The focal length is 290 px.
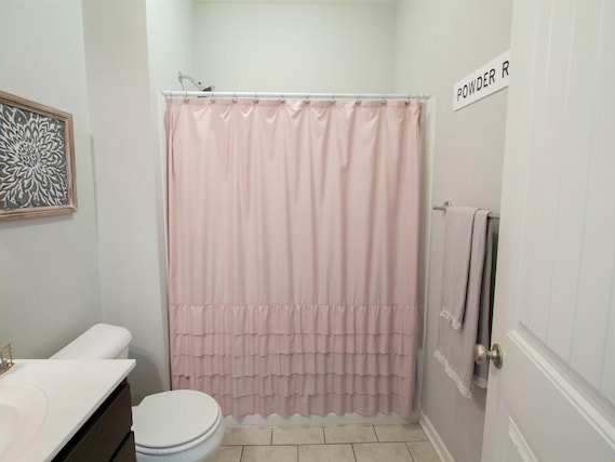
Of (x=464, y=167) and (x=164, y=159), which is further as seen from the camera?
(x=164, y=159)

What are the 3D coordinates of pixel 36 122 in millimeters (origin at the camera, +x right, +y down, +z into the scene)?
(-1072, -426, 1103)

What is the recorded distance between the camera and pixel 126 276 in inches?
60.2

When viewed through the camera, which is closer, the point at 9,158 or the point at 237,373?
the point at 9,158

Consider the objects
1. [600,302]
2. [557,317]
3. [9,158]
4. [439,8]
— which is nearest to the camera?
[600,302]

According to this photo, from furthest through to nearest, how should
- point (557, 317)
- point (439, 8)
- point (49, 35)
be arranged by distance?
1. point (439, 8)
2. point (49, 35)
3. point (557, 317)

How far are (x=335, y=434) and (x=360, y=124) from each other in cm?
181

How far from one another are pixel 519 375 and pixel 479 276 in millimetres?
445

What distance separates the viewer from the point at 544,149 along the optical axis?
60 centimetres

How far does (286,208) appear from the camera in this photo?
161 centimetres

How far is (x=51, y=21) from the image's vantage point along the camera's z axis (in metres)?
1.19

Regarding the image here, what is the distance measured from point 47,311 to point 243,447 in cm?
124

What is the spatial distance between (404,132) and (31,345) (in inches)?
78.6

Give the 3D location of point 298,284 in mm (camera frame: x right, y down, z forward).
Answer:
(-52, 307, 1653)

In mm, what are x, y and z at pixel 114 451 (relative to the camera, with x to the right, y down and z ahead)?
(-543, 618, 789)

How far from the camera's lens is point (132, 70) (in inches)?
55.4

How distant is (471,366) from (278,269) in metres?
1.00

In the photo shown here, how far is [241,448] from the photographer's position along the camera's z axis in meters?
1.61

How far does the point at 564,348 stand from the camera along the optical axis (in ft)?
1.77

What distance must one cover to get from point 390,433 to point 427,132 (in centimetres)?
179

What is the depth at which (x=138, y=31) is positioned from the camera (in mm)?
1381

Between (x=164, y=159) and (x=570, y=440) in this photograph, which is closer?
(x=570, y=440)

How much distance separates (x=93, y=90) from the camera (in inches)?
55.7
